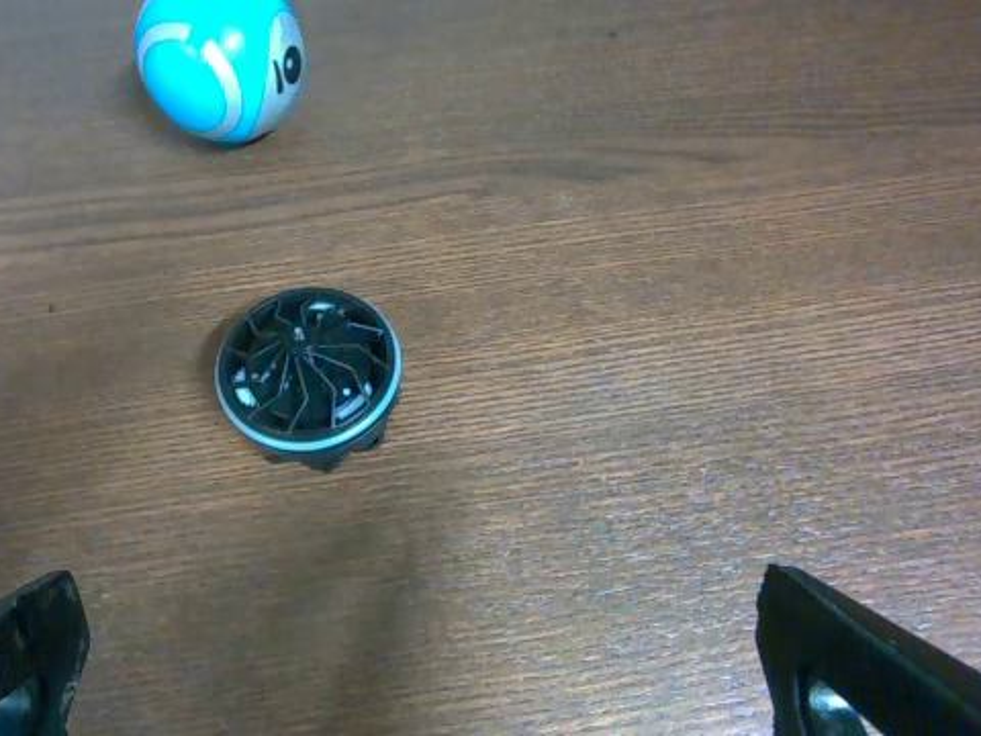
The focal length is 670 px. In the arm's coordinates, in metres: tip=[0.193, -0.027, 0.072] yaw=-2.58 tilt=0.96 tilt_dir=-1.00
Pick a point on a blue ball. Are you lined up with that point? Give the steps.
Blue ball: at (219, 48)
Spot straight below the gripper: (409, 672)
Error right in the image ~ -0.062 m
Error up in the image ~ 0.183 m
Image right, in the arm's axes = (cos(yaw), sin(yaw)) = (cos(-2.58), sin(-2.58)) = (-0.846, -0.533)
Image up, in the arm's axes = (-sin(yaw), cos(yaw)) = (0.533, -0.846)
Move = error right * image right + error up * image up = -0.062 * (-0.846, -0.533) + 0.183 * (0.533, -0.846) = (0.150, -0.122) m
New position = tip + move = (0.193, -0.027) + (0.150, -0.122) = (0.343, -0.149) m
Length of the move = sqrt(0.150**2 + (-0.122)**2) = 0.193 m
Lined up (within 0.02 m)? 0.193 >= 0.02, so no
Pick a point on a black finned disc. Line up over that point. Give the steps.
Black finned disc: at (307, 379)
Spot straight below the gripper: (409, 672)
Error right in the image ~ -0.028 m
Error up in the image ~ 0.072 m
Image right, in the arm's axes = (cos(yaw), sin(yaw)) = (cos(-2.58), sin(-2.58)) = (-0.846, -0.533)
Image up, in the arm's axes = (-sin(yaw), cos(yaw)) = (0.533, -0.846)
Move = error right * image right + error up * image up = -0.028 * (-0.846, -0.533) + 0.072 * (0.533, -0.846) = (0.062, -0.046) m
New position = tip + move = (0.193, -0.027) + (0.062, -0.046) = (0.255, -0.073) m
Length of the move = sqrt(0.062**2 + (-0.046)**2) = 0.077 m
Lined up already (within 0.02 m)? 0.077 >= 0.02, so no
